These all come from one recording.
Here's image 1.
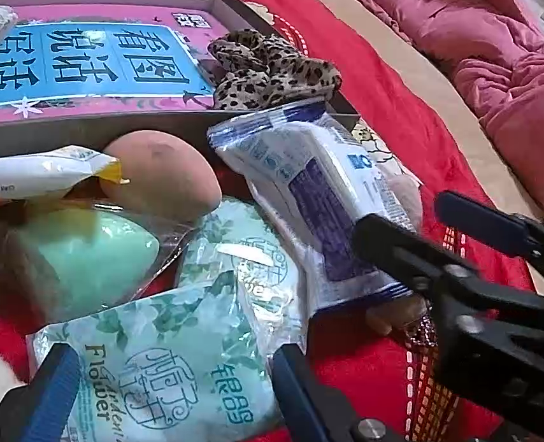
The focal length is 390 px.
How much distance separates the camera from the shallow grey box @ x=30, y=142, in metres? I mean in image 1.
Approximately 0.135m
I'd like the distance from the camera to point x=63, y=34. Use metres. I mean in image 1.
Approximately 0.237m
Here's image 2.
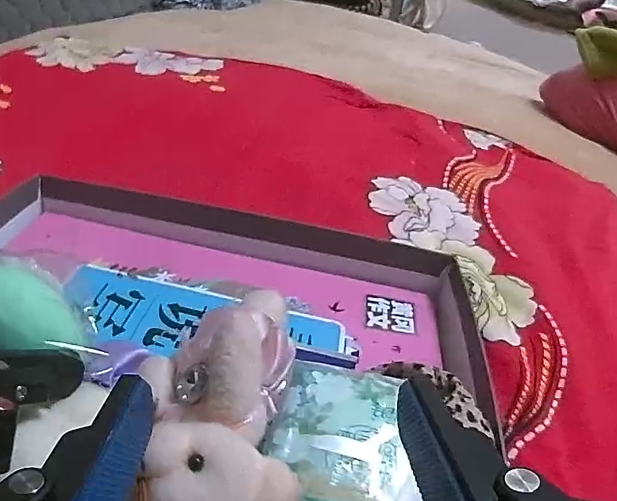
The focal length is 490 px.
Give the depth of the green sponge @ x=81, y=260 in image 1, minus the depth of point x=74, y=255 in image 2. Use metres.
-0.178m
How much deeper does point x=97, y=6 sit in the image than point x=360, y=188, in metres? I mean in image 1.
Approximately 0.120m
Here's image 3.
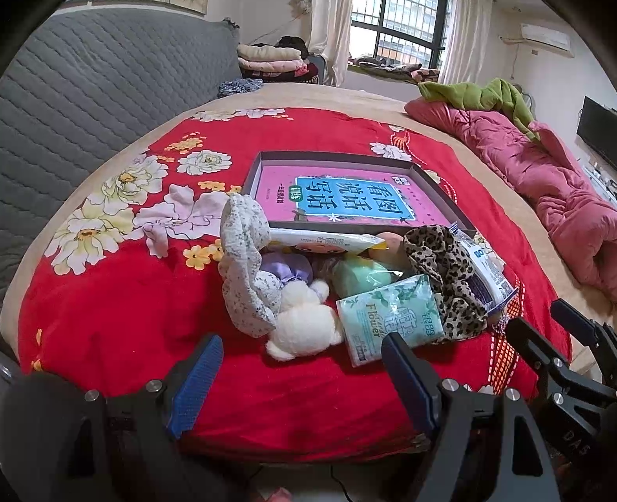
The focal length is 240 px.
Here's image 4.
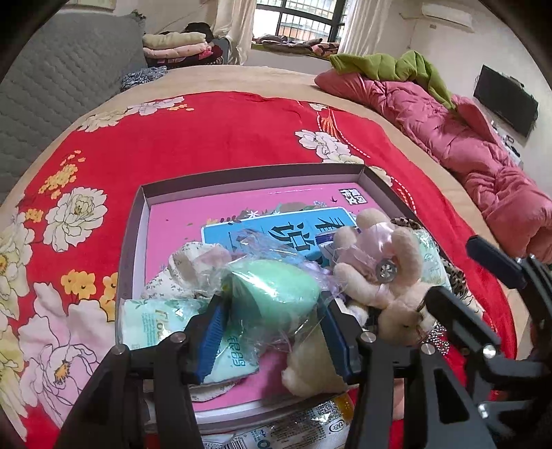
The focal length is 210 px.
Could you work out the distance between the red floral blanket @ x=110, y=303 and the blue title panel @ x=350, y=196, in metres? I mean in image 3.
Approximately 0.341m
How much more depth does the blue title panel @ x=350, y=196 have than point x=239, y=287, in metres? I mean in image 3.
Approximately 0.214m
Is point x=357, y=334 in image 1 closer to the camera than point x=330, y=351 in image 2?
Yes
